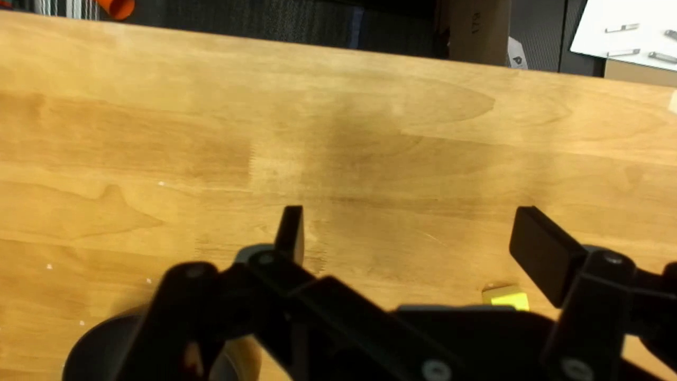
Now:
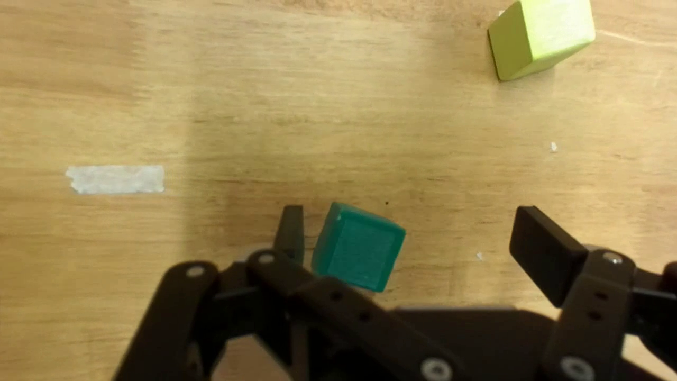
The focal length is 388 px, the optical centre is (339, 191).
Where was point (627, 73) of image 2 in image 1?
hidden
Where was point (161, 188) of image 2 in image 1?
hidden
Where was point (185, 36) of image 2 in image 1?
hidden
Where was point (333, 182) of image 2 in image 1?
hidden
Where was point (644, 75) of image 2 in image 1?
hidden
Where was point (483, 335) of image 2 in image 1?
on the gripper
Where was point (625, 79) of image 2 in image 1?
hidden
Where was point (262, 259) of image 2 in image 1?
on the gripper
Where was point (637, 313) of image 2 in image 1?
on the gripper
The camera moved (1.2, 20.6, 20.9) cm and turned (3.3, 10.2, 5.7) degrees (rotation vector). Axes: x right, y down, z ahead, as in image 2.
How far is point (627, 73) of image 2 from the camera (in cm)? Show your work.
Same point in image 1: hidden, so can't triangulate
Estimated depth ≈ 21.8 cm
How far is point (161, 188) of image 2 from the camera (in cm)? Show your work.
Same point in image 1: hidden, so can't triangulate
Estimated depth ≈ 18.3 cm
